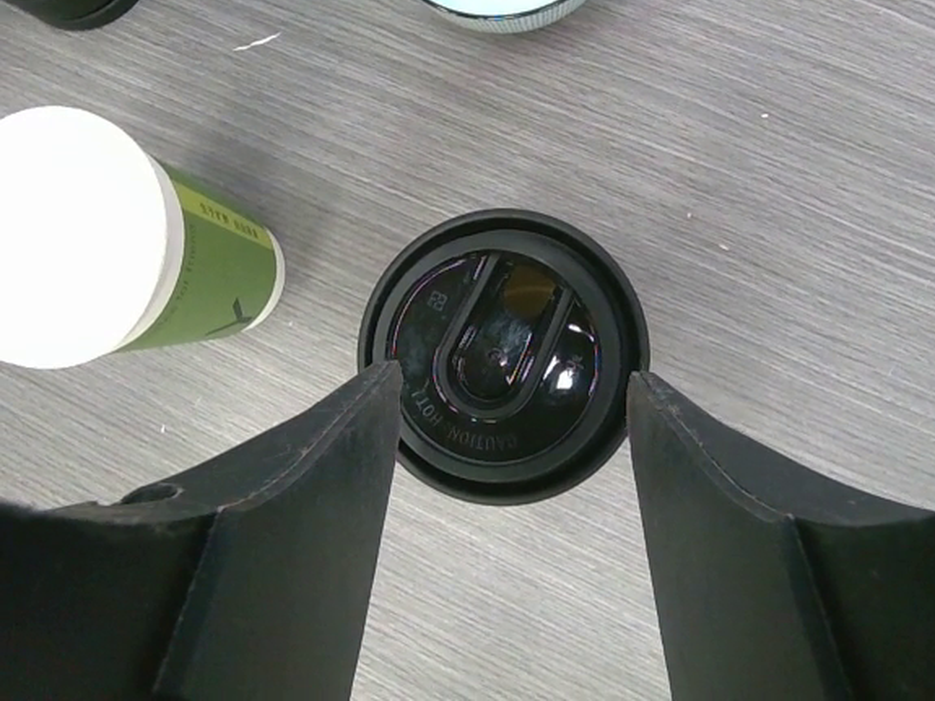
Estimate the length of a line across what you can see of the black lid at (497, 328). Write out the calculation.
Actual size ≈ 8.6 cm
Endpoints: (452, 220), (565, 490)
Size in the image = √((565 − 452)² + (490 − 220)²) = 293 px
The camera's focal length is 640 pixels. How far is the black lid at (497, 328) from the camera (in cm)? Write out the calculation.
Depth = focal length × actual size / size in the image = 640 × 8.6 / 293 = 18.8 cm
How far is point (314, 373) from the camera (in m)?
0.311
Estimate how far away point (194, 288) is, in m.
0.234
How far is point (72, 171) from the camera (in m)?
0.211
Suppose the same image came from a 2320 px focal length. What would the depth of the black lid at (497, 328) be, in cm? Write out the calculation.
Depth = focal length × actual size / size in the image = 2320 × 8.6 / 293 = 68.1 cm
